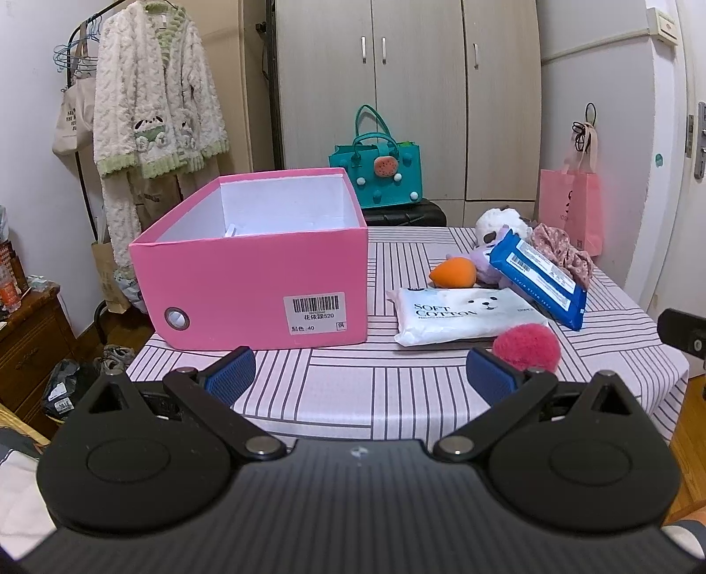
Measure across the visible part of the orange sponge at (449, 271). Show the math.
Real span ≈ 5.5 cm
Edge pixels: (429, 271), (477, 271)
Apparent span = 477 − 429 = 48 px
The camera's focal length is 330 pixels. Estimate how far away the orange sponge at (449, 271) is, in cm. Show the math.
Depth = focal length × real span / apparent span = 330 × 5.5 / 48 = 37.8 cm
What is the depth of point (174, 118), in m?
0.915
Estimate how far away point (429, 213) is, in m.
1.087
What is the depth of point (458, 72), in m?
1.043
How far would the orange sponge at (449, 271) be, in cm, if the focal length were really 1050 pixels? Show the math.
Depth = focal length × real span / apparent span = 1050 × 5.5 / 48 = 120.3 cm
